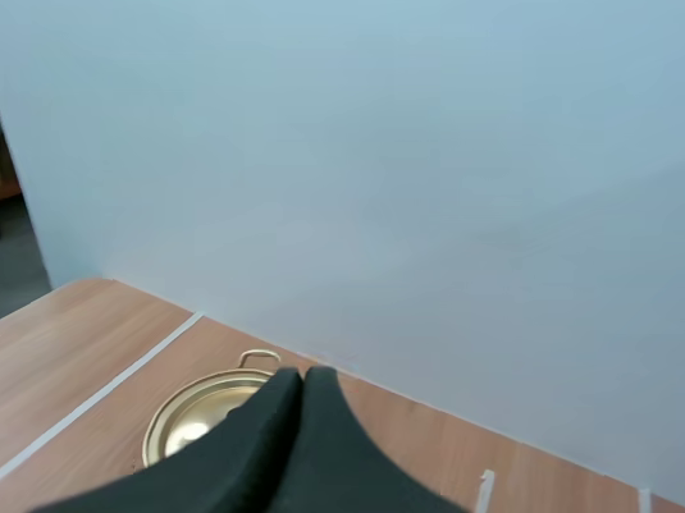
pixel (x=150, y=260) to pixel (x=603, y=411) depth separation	21.9 centimeters.
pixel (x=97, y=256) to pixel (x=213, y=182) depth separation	17.7 centimeters.
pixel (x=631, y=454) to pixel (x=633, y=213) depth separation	10.8 centimeters.
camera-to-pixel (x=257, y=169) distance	57.9 centimeters.
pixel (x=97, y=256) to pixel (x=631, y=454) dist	78.1 centimeters.
